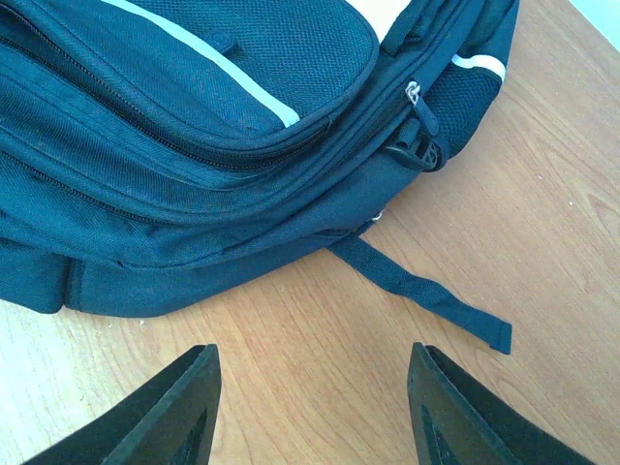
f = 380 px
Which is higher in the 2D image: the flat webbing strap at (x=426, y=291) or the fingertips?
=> the flat webbing strap at (x=426, y=291)
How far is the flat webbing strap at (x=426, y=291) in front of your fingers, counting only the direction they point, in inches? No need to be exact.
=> 6in
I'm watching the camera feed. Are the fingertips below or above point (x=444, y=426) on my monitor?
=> above
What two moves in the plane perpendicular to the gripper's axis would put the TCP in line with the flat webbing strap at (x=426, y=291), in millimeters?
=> right: 81mm, then down: 87mm
